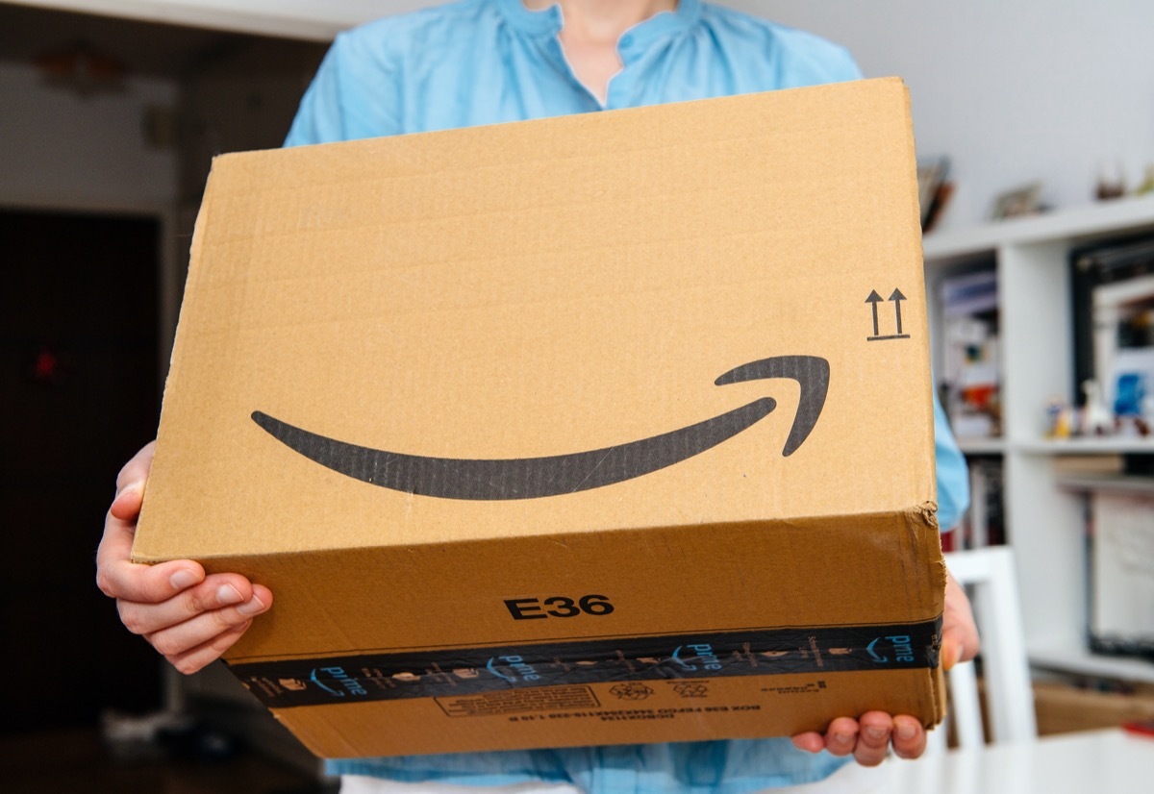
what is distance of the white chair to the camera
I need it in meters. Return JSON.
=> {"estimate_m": 2.47}
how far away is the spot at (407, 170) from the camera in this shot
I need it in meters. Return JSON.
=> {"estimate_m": 1.43}
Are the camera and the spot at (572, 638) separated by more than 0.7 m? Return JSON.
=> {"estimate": true}
